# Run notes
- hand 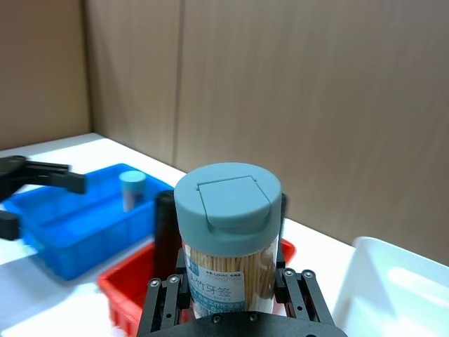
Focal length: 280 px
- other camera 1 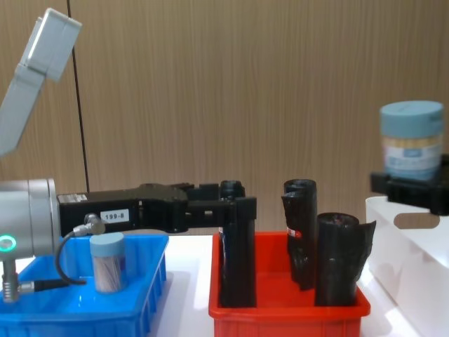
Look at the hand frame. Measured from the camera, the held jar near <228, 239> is 4.2 inches away.
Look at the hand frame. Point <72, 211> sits 21.5 inches from the camera.
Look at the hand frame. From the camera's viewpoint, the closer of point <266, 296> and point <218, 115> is point <266, 296>.
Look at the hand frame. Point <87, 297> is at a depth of 15.2 inches.
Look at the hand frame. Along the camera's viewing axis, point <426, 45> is 16.5 inches out.
